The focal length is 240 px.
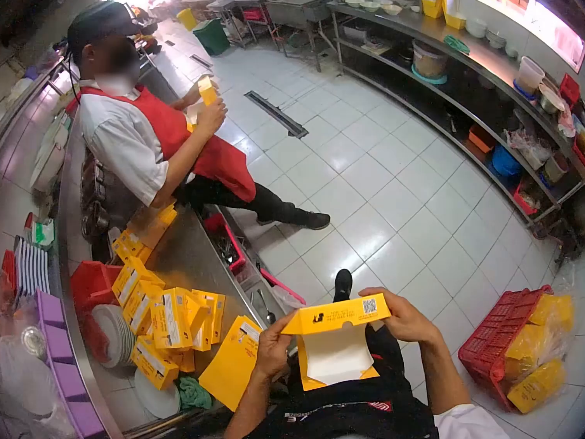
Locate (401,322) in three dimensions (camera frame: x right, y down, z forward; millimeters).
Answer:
(190, 178, 355)

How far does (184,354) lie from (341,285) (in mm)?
1016

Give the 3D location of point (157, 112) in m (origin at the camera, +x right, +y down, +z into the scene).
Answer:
(-0.466, -0.375, 0.674)

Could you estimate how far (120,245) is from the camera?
79.3 centimetres

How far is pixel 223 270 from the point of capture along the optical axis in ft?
2.442

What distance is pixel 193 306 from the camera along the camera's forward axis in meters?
0.573

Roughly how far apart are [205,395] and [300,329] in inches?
19.79

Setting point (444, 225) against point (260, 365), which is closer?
point (260, 365)

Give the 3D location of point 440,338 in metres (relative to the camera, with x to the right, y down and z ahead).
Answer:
(0.264, 0.209, 0.323)

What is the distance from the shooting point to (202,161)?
2.592 ft

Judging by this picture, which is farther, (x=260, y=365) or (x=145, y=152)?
(x=145, y=152)

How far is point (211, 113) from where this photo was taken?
0.656 meters

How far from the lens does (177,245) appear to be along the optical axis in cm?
78.8

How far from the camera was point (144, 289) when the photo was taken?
609 mm

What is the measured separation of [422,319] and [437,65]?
5.844ft

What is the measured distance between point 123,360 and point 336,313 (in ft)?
2.262

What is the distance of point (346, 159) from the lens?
1.702 m

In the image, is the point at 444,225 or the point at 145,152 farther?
the point at 444,225

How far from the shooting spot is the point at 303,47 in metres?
2.085

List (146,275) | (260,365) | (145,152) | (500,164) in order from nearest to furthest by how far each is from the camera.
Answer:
(260,365) < (145,152) < (146,275) < (500,164)

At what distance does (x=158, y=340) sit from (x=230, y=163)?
717mm

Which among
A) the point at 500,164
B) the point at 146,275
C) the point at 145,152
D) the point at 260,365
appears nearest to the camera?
the point at 260,365

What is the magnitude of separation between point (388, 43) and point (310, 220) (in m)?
1.753
